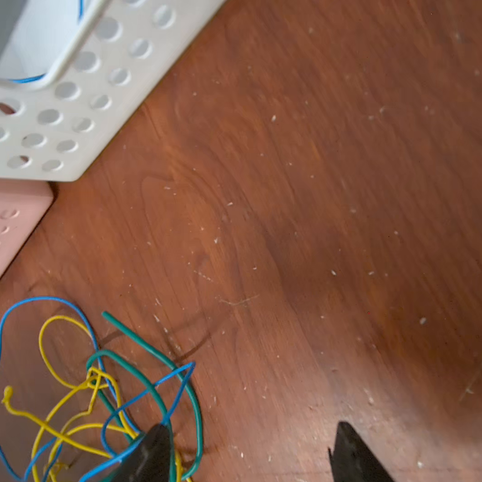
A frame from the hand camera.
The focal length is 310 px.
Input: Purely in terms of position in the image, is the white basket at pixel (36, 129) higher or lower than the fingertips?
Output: Higher
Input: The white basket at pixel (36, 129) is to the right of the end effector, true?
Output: No
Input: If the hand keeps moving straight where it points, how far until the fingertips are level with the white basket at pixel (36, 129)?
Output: About 0.072 meters
